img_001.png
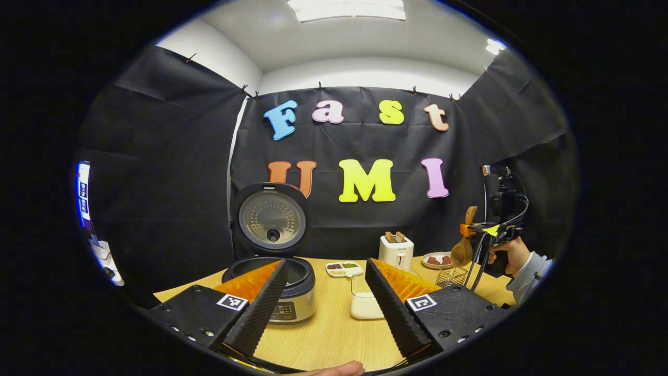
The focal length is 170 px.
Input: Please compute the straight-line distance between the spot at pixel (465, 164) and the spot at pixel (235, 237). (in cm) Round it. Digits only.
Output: 182
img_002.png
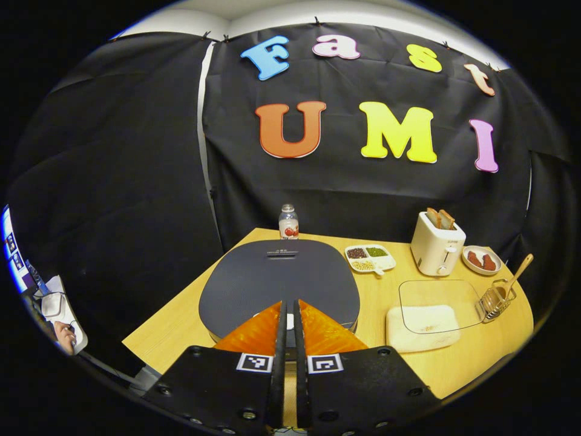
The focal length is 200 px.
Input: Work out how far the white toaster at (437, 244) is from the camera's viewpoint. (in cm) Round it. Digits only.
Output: 43
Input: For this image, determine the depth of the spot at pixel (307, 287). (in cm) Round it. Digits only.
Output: 22
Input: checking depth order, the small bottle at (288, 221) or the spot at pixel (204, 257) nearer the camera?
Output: small bottle at (288, 221)
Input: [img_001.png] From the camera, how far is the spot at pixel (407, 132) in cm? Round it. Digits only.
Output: 112
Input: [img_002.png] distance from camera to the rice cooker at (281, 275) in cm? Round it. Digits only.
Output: 24
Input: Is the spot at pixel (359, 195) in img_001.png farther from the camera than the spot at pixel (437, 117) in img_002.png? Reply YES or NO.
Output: YES.
